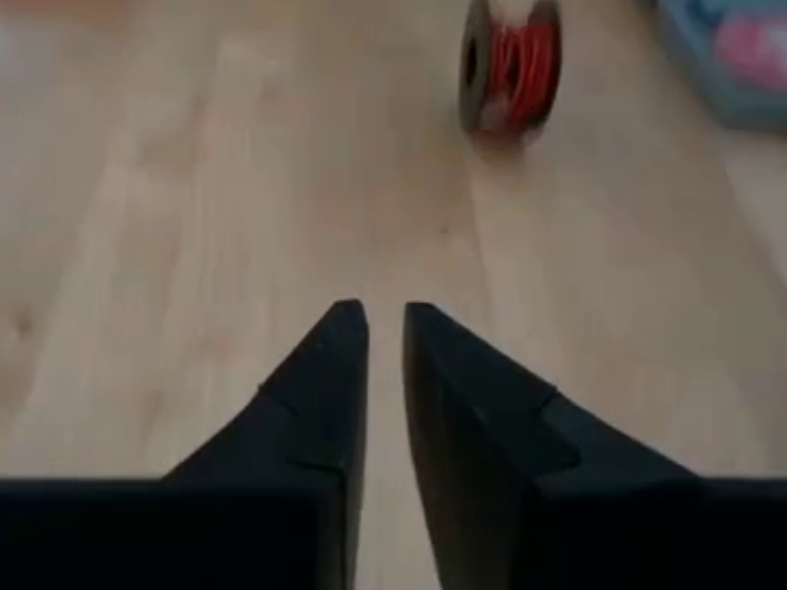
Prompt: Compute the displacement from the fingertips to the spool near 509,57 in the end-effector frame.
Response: right: 75 mm, then up: 12 mm, then forward: 236 mm

